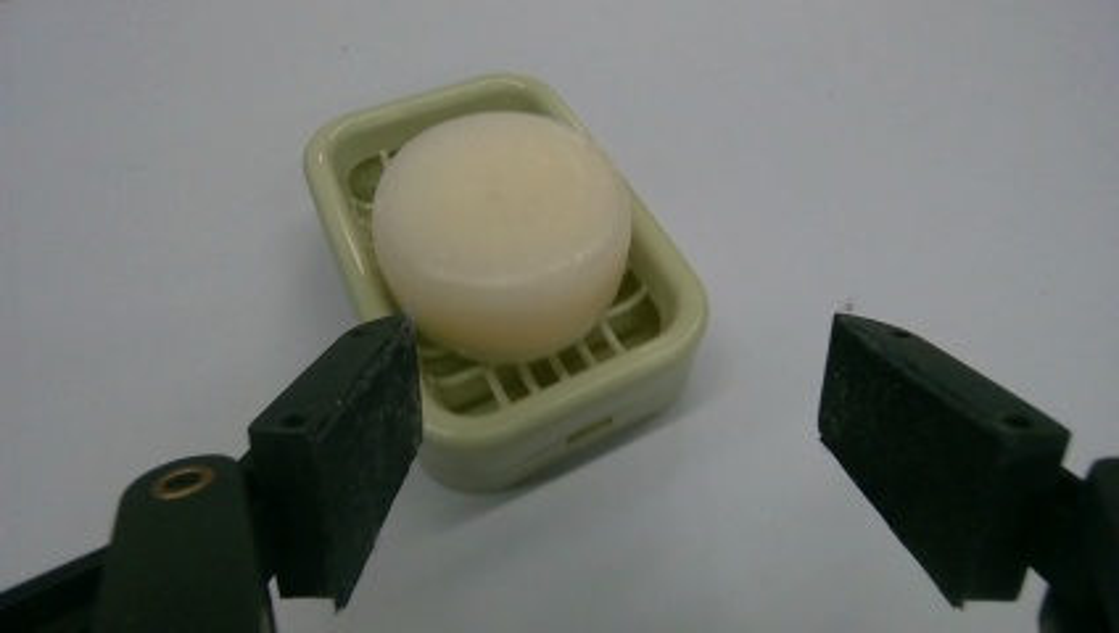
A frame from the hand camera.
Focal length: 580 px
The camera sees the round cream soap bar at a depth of fourteen centimetres.
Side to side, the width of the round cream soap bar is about seven centimetres.
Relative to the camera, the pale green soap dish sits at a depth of fourteen centimetres.
